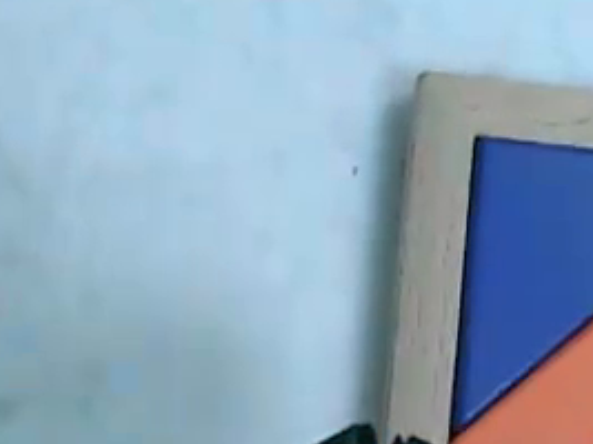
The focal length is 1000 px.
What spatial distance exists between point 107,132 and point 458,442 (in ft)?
0.255

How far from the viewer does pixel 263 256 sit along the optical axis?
171 millimetres

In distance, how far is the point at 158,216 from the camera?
0.173 meters

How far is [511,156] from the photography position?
0.164m

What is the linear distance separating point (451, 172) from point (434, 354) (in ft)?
0.099

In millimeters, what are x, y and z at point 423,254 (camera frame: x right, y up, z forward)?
(20, -5, 161)

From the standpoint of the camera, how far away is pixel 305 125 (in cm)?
17.5

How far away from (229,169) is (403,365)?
0.045 meters

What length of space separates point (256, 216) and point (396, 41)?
3.9 centimetres

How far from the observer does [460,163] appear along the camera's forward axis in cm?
16.4

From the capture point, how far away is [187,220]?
0.566 feet

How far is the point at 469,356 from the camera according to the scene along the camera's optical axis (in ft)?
0.516

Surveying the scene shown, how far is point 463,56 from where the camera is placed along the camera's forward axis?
0.580ft

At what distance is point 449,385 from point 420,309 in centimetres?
1.3

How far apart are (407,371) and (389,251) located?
2.3cm

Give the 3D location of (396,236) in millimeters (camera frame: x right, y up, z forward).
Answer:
(17, -2, 171)

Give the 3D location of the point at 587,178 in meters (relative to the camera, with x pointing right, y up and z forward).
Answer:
(0.048, 0.008, 0.162)

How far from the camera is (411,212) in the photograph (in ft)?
0.535
